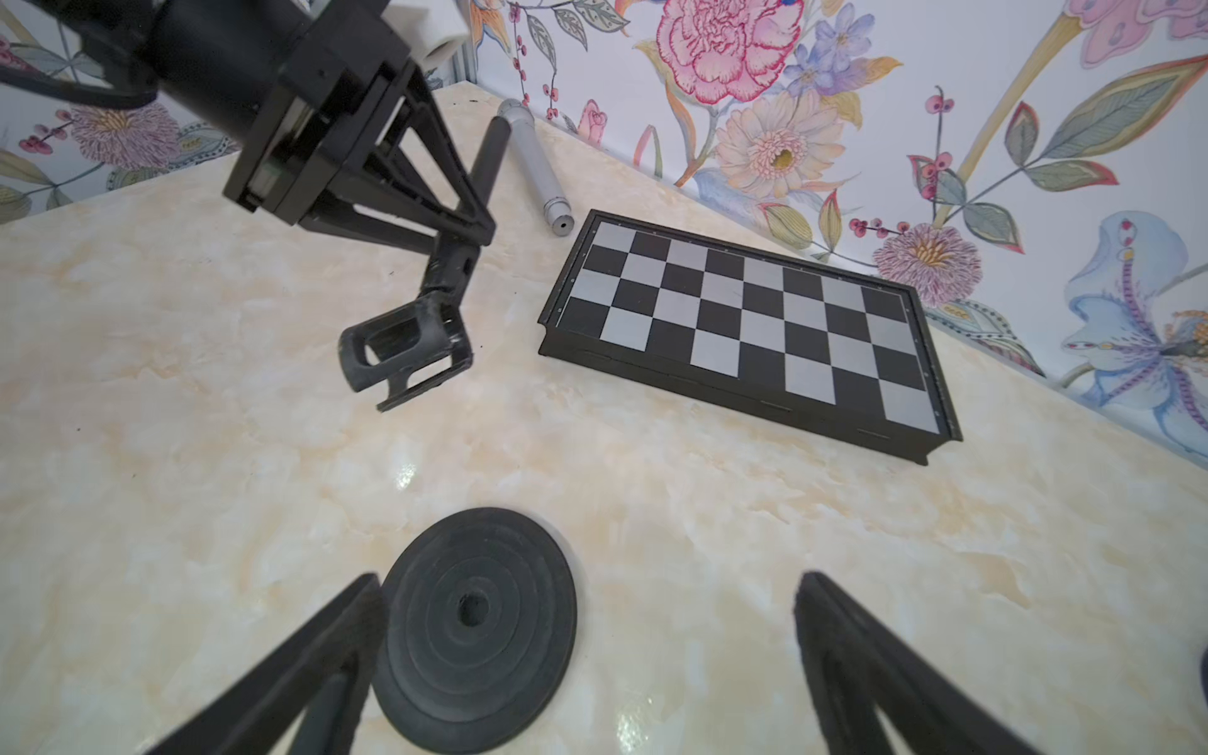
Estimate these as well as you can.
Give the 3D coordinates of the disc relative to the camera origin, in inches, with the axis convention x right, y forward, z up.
-2.5, 9.7, -4.8
